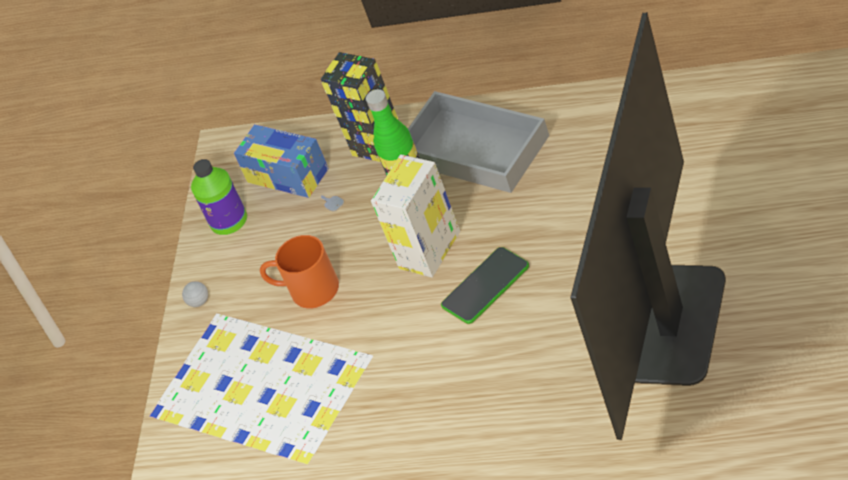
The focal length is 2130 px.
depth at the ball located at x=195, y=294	11.2 feet
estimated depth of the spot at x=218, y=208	11.4 feet
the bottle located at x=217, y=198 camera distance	11.3 feet
